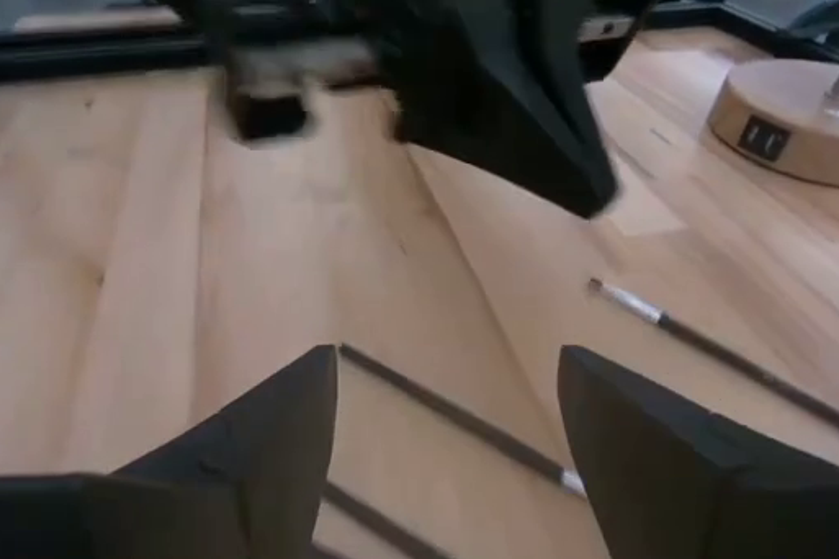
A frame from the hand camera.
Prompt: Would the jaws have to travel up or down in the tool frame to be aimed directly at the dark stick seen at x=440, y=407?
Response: down

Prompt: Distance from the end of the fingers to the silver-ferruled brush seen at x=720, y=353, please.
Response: about 18.3 cm

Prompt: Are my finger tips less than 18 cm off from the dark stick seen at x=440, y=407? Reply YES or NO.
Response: YES

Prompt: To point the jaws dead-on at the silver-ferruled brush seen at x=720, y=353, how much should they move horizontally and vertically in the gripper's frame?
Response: right by 13.1 cm, down by 5.8 cm

